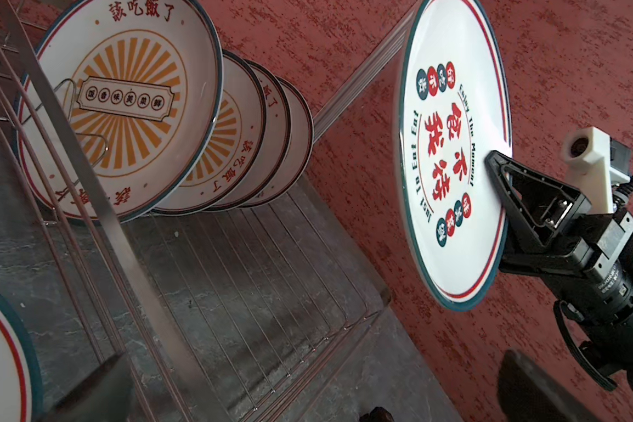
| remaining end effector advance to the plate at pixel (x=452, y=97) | 19.3 cm |
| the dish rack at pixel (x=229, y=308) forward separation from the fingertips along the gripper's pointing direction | 23.2 cm |
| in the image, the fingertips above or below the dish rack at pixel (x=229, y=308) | below |
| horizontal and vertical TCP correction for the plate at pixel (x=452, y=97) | 10.2 cm to the right, then 0.7 cm up |
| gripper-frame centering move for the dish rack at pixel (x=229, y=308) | 8.9 cm to the left, then 22.5 cm down |
